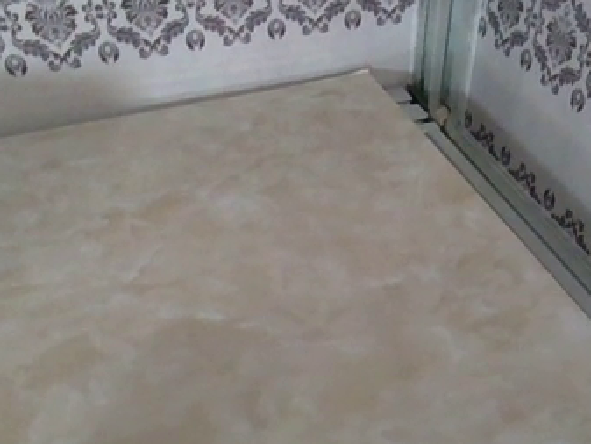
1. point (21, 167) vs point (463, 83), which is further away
point (463, 83)
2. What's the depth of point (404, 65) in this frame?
57.3cm
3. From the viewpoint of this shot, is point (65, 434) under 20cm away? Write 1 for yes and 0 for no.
0
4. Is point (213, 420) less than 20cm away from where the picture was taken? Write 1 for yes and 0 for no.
0
